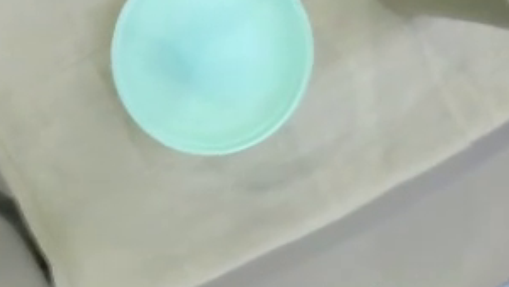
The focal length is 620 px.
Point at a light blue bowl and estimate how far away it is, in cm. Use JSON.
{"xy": [212, 36], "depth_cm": 37.0}
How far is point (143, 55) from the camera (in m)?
0.370
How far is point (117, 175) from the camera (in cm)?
39.5
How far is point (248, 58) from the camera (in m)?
0.372
